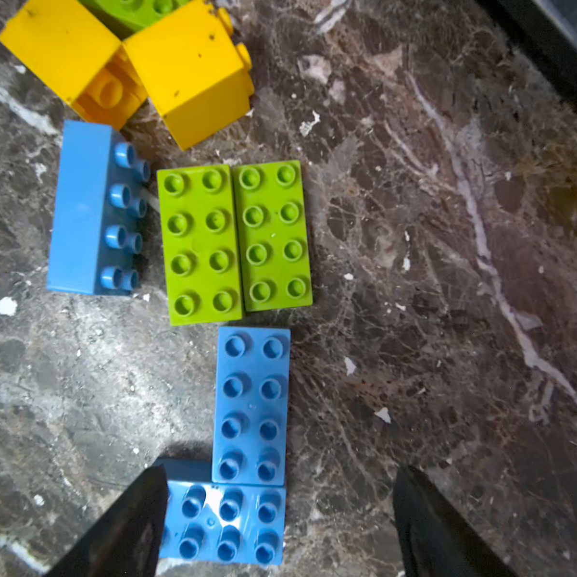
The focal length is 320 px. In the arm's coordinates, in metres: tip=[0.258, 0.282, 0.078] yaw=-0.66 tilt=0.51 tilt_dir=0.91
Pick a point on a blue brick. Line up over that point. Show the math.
Blue brick: at (224, 524)
Where the gripper would land: (274, 431)
Error right in the image ≈ -0.022 m
Error up in the image ≈ -0.039 m
Image right, in the arm's axes = (cos(yaw), sin(yaw)) = (cos(-0.66), sin(-0.66)) = (0.790, -0.613)
Image up, in the arm's axes = (-sin(yaw), cos(yaw)) = (0.613, 0.790)
Move = error right · image right + error up · image up = -0.022 · (0.790, -0.613) + (-0.039) · (0.613, 0.790) = (-0.041, -0.017) m
Target = tip + move = (0.258, 0.282) + (-0.041, -0.017) = (0.217, 0.265) m
Distance to move = √((-0.041)² + (-0.017)²) = 0.044 m
Lined up already (within 0.02 m)? 0.044 ≥ 0.02, so no
